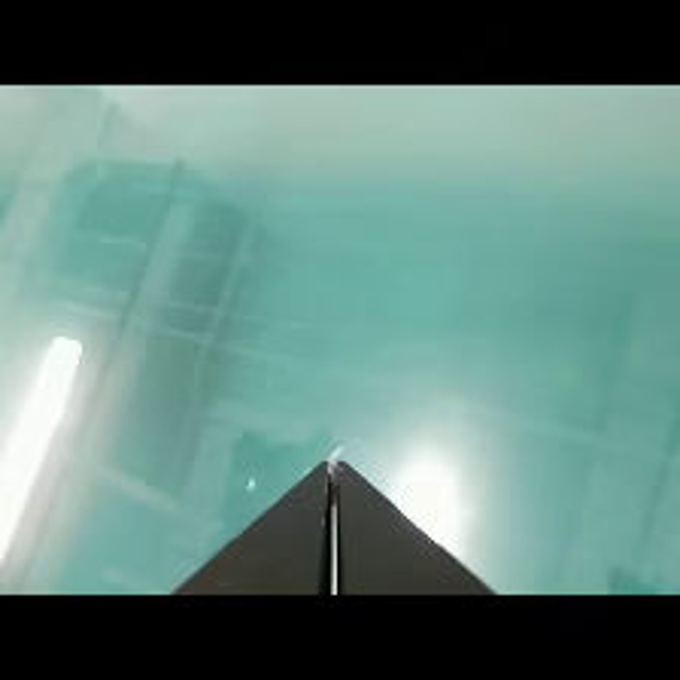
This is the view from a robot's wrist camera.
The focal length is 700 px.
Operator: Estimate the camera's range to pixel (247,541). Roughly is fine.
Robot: 122 millimetres
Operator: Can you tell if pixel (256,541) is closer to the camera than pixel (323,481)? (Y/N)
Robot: Y
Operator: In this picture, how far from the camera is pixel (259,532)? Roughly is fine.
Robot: 126 millimetres
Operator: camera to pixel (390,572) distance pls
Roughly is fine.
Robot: 110 millimetres
